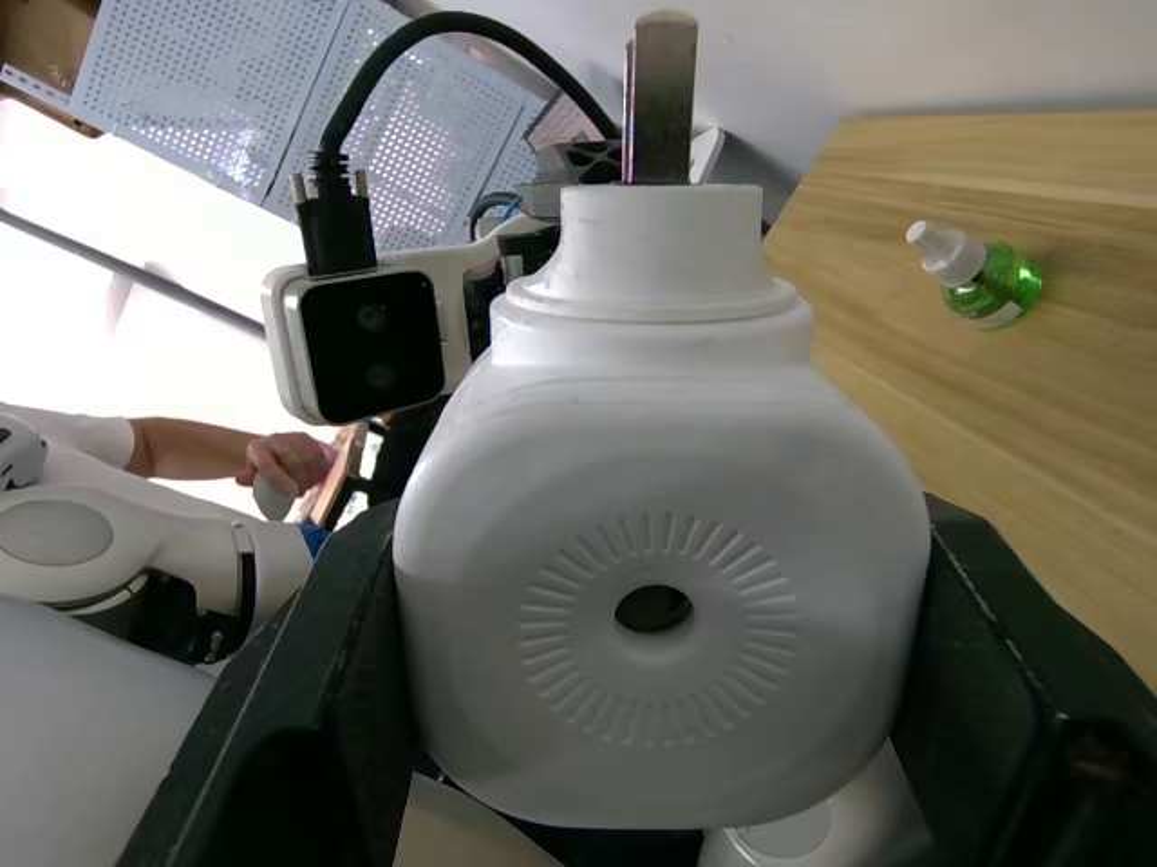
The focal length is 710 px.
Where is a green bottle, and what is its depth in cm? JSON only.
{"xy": [989, 284], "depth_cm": 37.8}
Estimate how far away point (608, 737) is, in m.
0.079
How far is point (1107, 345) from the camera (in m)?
0.333
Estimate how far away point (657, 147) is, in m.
0.075
